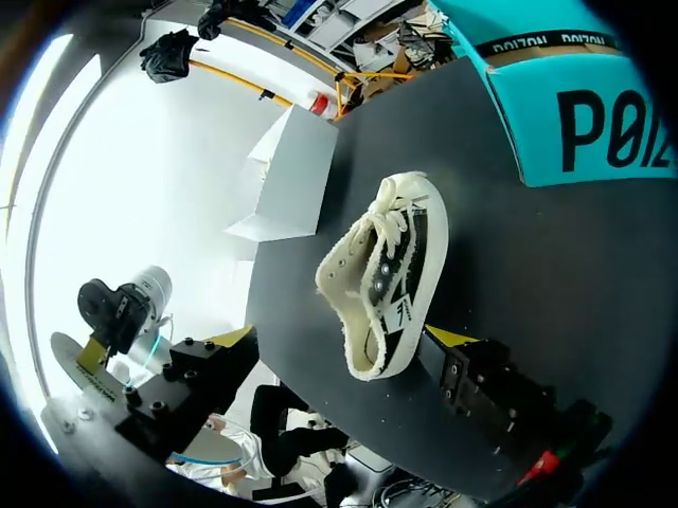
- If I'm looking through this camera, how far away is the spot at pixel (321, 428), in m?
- Roughly 1.224 metres from the viewpoint.
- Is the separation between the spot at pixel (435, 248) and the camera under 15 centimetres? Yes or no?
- No.
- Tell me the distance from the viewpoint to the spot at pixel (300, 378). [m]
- It's about 0.398 metres away.
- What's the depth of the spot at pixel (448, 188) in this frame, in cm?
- I'd say 25.7 centimetres.
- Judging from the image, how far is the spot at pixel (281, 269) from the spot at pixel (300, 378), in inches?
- Just about 11.1 inches.
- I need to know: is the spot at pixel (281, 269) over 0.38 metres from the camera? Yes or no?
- Yes.
